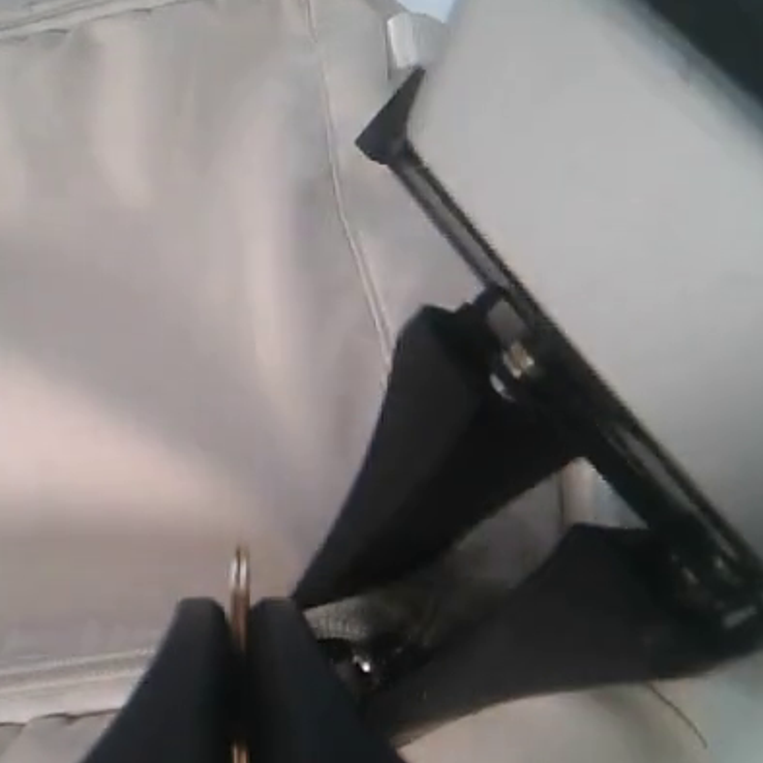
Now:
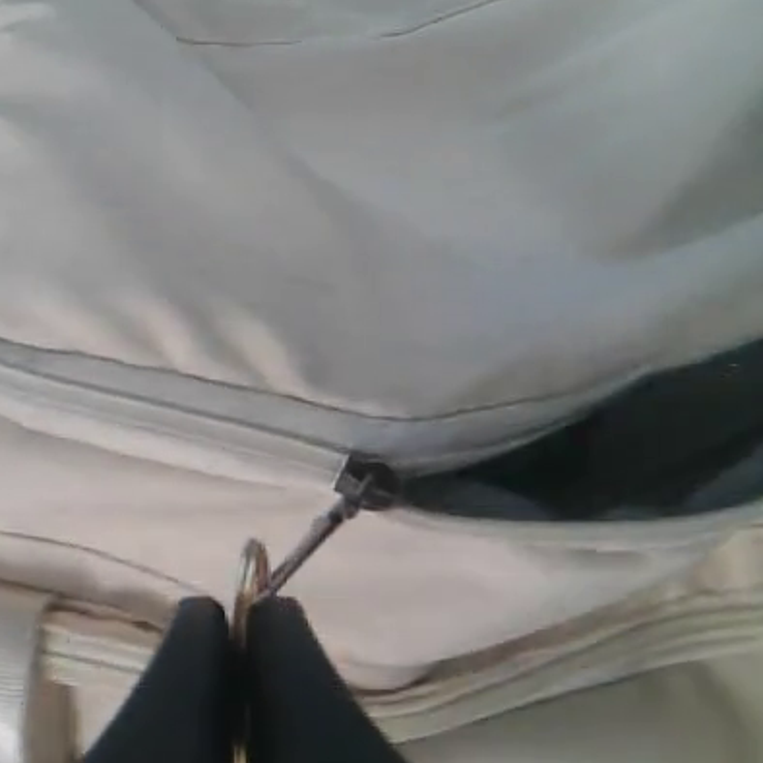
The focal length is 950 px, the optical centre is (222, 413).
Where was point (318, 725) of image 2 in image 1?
on the gripper
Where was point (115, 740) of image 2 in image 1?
on the gripper
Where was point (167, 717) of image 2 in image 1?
on the gripper
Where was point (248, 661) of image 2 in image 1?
on the gripper
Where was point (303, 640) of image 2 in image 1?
on the gripper
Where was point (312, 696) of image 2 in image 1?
on the gripper
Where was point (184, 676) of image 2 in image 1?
on the gripper
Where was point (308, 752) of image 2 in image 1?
on the gripper
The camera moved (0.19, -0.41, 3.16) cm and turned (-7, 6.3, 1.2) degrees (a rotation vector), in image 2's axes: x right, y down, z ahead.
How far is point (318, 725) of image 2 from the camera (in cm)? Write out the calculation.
In image 1: it moves with the camera, so can't triangulate
Depth by eye ≈ 8.6 cm
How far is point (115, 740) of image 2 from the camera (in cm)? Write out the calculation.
In image 1: it moves with the camera, so can't triangulate
Depth by eye ≈ 8.3 cm
